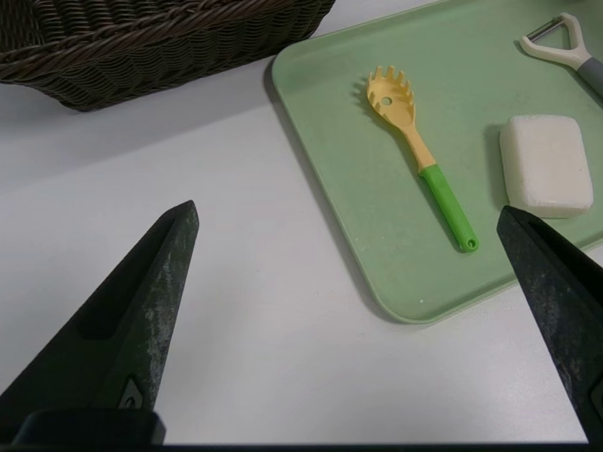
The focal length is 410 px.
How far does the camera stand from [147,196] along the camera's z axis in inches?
12.87

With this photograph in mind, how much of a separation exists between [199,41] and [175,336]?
0.217 metres

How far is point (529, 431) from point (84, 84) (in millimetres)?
406

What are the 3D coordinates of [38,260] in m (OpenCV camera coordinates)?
(-0.198, 0.026, 0.308)

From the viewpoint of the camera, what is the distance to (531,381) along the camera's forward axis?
0.286 meters

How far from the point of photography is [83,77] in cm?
29.1

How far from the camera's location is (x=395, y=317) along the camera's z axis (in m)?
0.291

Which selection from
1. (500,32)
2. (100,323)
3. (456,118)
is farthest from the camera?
(500,32)

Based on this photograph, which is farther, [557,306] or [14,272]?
[14,272]

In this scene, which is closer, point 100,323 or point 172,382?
point 100,323

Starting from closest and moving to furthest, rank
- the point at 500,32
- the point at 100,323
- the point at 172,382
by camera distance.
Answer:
the point at 100,323
the point at 172,382
the point at 500,32

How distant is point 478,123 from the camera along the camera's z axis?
13.95 inches

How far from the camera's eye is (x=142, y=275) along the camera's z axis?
0.090 m

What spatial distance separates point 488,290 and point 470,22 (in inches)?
10.45

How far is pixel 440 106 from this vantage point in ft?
1.178

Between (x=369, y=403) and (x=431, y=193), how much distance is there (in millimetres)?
170

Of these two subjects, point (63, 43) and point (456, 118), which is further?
point (456, 118)

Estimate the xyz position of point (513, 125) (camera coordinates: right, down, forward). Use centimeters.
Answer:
(17.4, -8.2, 32.5)

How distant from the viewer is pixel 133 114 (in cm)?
35.1

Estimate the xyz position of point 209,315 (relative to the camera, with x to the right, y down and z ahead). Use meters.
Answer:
(-0.067, 0.065, 0.298)

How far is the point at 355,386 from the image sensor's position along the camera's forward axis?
28.4 cm

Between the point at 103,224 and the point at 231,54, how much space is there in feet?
0.572

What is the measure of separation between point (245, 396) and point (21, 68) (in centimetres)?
25.2
